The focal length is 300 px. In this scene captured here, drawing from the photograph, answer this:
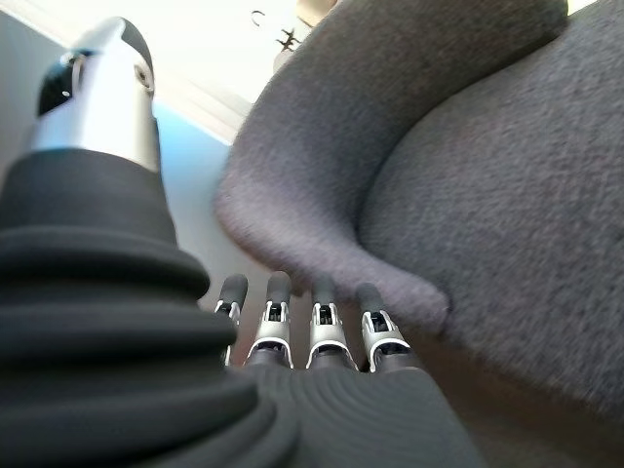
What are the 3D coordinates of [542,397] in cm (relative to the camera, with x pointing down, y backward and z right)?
(19.7, -33.5, 27.4)

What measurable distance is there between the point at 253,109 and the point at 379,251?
1.659 ft

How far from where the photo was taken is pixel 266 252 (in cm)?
49.7

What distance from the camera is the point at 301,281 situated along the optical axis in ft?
1.550

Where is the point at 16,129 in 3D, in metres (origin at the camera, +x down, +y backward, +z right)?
(-0.208, -0.762, -0.663)

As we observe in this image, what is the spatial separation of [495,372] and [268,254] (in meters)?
0.333

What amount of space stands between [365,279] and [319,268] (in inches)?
2.62

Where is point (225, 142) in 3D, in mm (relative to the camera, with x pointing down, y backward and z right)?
(-213, -900, -188)

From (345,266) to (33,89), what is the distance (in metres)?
0.876

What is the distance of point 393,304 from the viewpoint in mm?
417

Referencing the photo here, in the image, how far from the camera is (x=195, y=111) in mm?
1547

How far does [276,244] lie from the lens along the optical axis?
0.490 m

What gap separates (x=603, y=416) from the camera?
11.59 inches

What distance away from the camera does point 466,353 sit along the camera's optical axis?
1.326 feet

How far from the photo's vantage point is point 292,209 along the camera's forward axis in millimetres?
646

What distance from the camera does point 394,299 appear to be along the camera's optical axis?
16.40 inches
